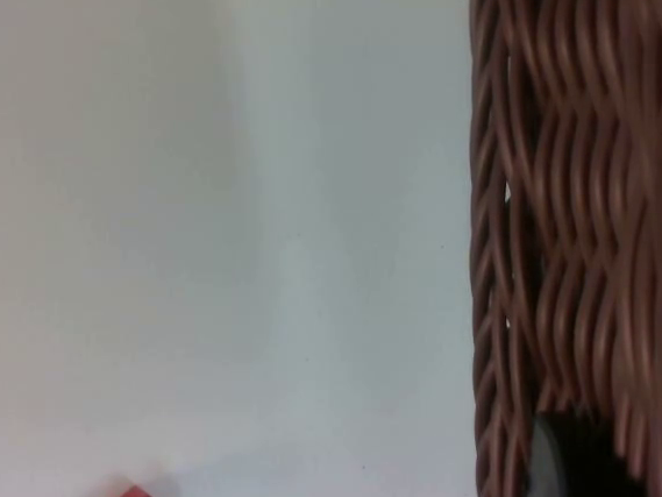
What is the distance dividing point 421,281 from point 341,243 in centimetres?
6.9

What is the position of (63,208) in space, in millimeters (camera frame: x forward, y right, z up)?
(404, -150, 22)

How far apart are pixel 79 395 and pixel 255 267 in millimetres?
128

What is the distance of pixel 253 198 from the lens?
1.504 ft

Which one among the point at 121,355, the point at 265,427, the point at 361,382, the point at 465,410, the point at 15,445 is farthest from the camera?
the point at 465,410

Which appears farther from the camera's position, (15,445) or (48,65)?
(48,65)

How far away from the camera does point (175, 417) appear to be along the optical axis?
0.417 metres

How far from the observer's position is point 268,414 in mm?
444

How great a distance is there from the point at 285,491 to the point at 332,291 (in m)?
0.130

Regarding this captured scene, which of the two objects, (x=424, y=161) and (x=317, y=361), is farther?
(x=424, y=161)

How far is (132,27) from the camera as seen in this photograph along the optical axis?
1.432ft

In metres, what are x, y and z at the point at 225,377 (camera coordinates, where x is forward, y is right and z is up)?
(0.434, -0.065, -0.079)

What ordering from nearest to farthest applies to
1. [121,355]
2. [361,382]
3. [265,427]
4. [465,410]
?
[121,355] < [265,427] < [361,382] < [465,410]

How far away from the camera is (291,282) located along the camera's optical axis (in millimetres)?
463

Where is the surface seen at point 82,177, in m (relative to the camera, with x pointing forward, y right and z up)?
(0.411, -0.142, 0.041)

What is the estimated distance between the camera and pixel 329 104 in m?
0.494

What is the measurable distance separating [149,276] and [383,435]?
0.189 meters

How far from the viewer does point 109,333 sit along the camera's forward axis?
1.334 feet

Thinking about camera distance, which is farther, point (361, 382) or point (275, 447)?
point (361, 382)

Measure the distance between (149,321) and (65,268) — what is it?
5.5 centimetres

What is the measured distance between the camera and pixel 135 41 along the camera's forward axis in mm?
436

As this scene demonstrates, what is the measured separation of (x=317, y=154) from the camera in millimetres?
485

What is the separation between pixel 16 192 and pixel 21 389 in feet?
0.350
